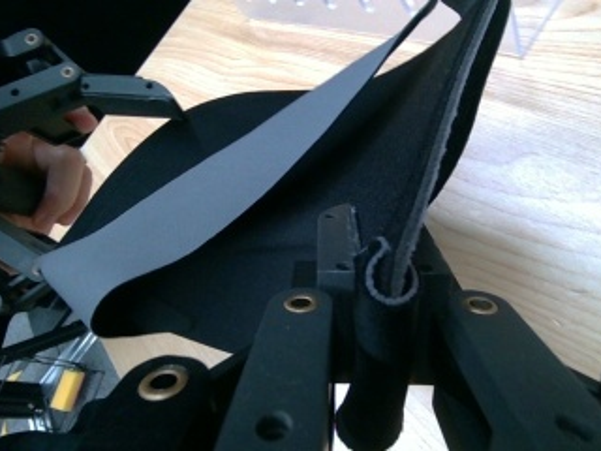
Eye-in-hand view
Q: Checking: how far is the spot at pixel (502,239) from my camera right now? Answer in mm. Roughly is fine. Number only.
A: 193
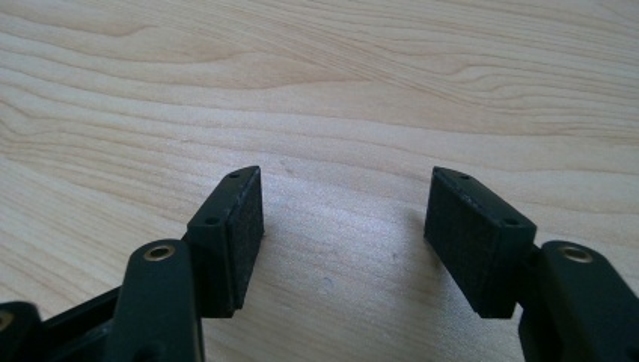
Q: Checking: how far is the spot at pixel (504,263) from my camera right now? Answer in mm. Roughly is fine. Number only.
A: 66
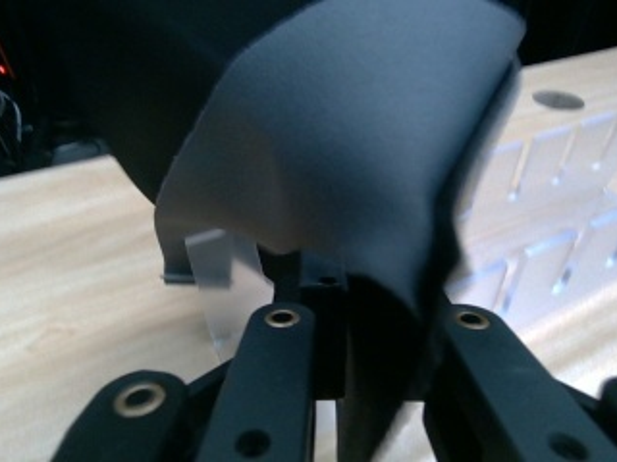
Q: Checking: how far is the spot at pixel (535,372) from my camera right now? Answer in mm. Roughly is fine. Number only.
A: 59
